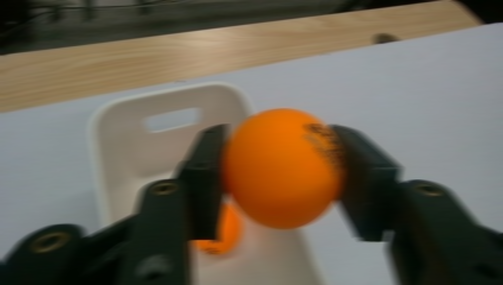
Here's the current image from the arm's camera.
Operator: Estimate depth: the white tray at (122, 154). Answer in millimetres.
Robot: 194 mm
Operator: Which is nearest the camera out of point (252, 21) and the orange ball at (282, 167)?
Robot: the orange ball at (282, 167)
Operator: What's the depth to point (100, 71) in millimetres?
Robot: 311 mm
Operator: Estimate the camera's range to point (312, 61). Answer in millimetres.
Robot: 347 mm
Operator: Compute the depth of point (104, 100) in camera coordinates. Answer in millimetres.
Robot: 271 mm
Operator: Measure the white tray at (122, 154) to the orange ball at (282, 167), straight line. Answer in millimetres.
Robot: 156 mm
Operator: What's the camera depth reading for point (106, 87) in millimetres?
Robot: 303 mm
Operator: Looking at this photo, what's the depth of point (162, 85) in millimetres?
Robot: 286 mm
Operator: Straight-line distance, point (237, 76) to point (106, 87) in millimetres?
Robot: 157 mm
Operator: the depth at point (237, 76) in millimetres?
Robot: 315 mm
